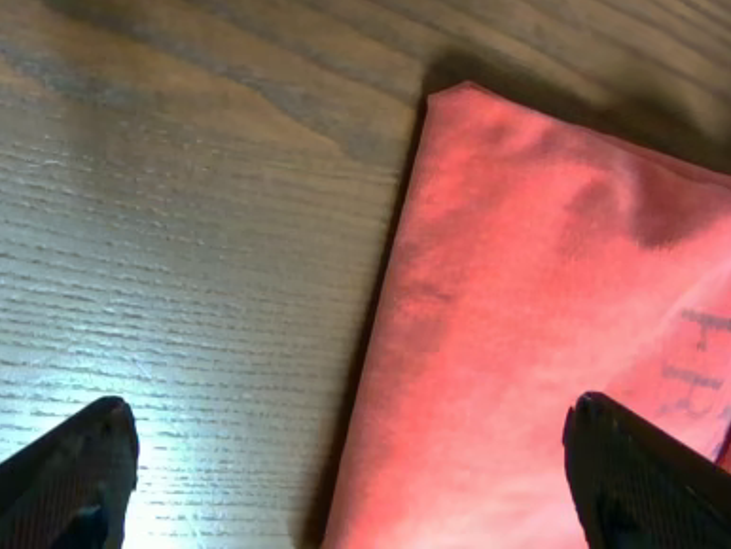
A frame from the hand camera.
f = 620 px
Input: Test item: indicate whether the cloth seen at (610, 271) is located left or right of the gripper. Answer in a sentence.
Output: To line up with the cloth seen at (610, 271), the gripper must shift right.
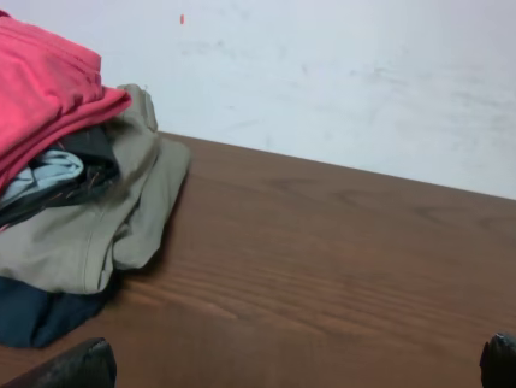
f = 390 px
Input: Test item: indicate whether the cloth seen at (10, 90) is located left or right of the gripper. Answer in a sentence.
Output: To line up with the cloth seen at (10, 90), the gripper must shift left.
